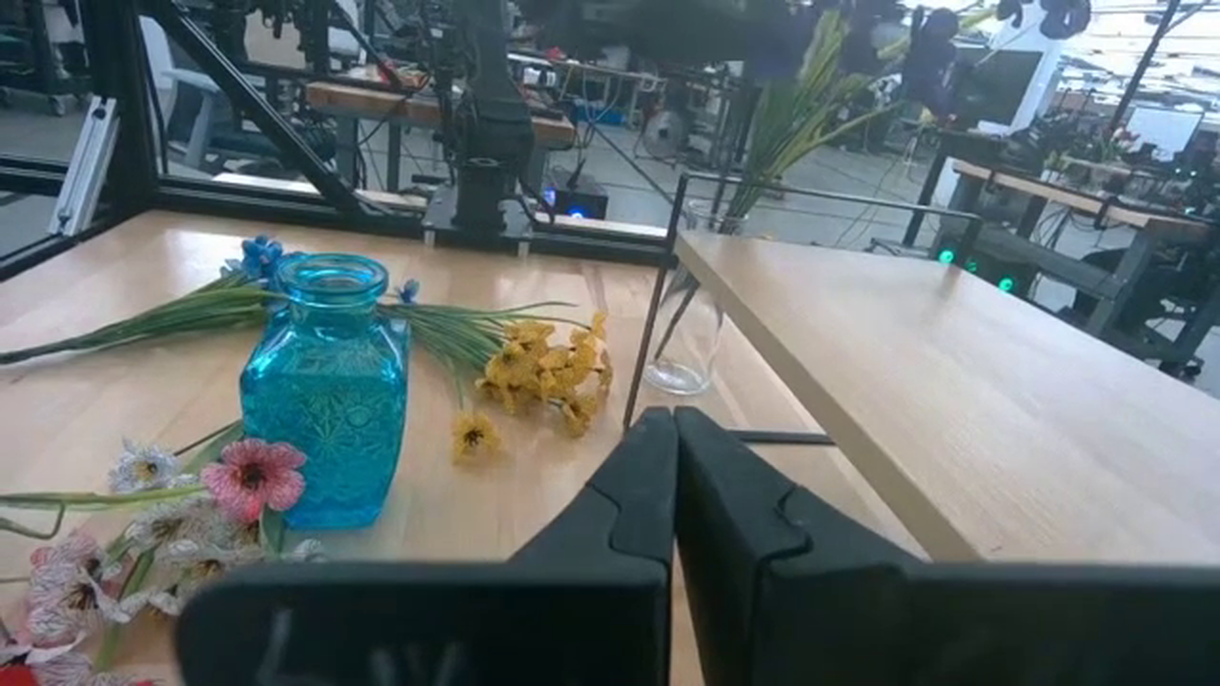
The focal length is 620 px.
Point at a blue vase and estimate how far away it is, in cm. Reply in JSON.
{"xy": [325, 378], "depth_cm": 25.7}
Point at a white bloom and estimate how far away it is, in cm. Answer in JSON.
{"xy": [145, 469], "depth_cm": 29.7}
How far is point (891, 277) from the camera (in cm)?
34.7
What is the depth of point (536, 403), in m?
0.438
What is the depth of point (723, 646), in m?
0.075
